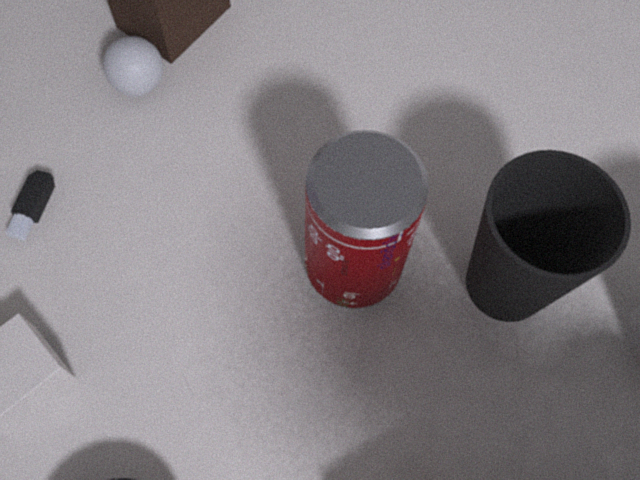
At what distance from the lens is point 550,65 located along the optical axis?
56.6 cm

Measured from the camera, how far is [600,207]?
1.354 feet

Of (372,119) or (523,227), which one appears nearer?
(523,227)

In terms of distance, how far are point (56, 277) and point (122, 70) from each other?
0.152 meters

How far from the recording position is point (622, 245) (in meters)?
0.383

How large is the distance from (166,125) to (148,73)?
4.0 cm

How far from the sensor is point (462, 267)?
1.628 ft

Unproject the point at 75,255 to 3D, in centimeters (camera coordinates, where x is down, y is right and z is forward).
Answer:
(1.1, -16.7, 49.4)

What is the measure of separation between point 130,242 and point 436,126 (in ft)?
0.781

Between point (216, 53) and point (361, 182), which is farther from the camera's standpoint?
point (216, 53)

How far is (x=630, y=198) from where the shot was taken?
52.0cm

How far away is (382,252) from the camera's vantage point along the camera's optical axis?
39.4cm

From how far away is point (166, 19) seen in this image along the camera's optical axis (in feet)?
1.701

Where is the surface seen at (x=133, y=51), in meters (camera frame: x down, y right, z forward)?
(-0.133, -0.132, 0.511)

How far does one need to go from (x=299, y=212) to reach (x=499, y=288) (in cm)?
15.4

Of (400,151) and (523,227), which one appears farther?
(523,227)

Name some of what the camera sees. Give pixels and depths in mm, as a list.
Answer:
- ball [133, 66]: 511 mm
- plug [30, 203]: 495 mm

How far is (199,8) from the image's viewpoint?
0.546m
